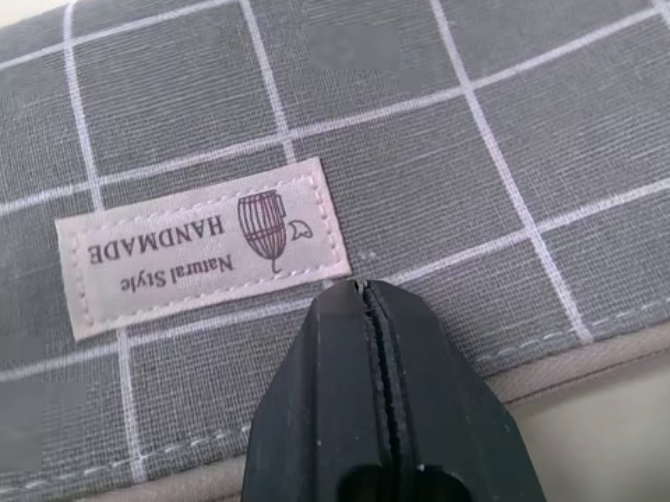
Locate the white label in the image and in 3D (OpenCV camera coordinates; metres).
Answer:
[198,246], at (-0.026, -0.001, 0.103)

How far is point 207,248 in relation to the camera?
0.103 metres

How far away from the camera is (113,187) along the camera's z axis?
4.28 inches

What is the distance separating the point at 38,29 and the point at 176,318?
78mm

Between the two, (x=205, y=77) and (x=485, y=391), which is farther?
(x=205, y=77)

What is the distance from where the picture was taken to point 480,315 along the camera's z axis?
0.314 ft

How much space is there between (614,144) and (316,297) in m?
0.062

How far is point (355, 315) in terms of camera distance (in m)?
0.078

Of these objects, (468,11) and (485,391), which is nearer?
(485,391)

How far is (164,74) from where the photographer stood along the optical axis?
0.382 feet

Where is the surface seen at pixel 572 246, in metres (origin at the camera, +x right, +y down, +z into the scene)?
(0.041, -0.001, 0.097)

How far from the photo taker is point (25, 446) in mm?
89

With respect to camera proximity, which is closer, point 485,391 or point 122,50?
point 485,391

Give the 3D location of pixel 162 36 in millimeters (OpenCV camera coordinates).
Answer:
(-38, -47, 119)

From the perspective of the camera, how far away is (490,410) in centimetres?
6.7

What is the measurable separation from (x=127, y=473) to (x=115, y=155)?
2.46 inches

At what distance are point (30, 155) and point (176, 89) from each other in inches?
1.33

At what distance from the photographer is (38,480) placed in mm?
85
